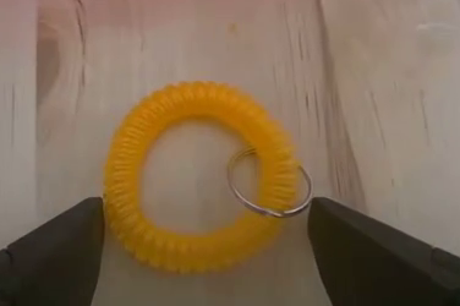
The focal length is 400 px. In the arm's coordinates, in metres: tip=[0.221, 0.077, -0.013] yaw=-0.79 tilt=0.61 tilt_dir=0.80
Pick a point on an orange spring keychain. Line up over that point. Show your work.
Orange spring keychain: at (178, 252)
Spot straight below the gripper: (209, 216)
Gap right in the image: about -0.008 m
Gap up in the image: about -0.010 m
Image right, in the arm's axes = (cos(yaw), sin(yaw)) = (cos(-0.79), sin(-0.79)) = (0.704, -0.710)
Image up, in the arm's axes = (-sin(yaw), cos(yaw)) = (0.710, 0.704)
Move = gap right * image right + gap up * image up = -0.008 * (0.704, -0.710) + (-0.010) * (0.710, 0.704) = (-0.013, -0.001) m
Goal = tip + move = (0.221, 0.077) + (-0.013, -0.001) = (0.208, 0.076) m
Distance to move = sqrt((-0.013)^2 + (-0.001)^2) = 0.013 m
Already lined up (within 0.02 m)? 0.013 < 0.02, so yes
